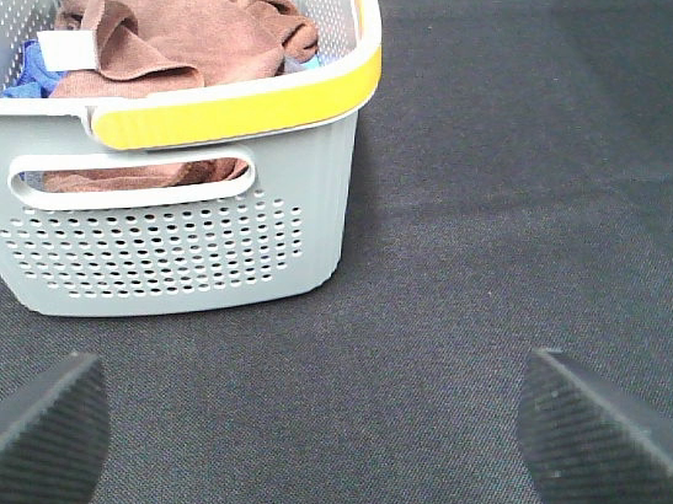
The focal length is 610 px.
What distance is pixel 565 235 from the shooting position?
473 millimetres

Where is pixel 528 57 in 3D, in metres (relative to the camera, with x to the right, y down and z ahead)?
(0.195, -0.199, 0.626)

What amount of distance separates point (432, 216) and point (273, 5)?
233 millimetres

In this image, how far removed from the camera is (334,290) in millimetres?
433

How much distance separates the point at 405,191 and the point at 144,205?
9.53 inches

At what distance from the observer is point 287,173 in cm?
32.0

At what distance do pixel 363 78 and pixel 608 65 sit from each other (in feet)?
1.413

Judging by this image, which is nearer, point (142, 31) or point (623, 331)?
point (623, 331)

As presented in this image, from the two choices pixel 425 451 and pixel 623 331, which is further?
pixel 623 331

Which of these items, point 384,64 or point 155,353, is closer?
point 155,353

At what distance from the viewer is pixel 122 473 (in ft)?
1.141

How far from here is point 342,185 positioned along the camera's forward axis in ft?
1.178

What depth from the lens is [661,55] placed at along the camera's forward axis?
0.631 meters

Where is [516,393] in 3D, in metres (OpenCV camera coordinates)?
(0.112, 0.089, 0.388)

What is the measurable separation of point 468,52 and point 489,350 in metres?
0.351

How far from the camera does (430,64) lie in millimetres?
614

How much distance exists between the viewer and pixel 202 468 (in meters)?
0.351
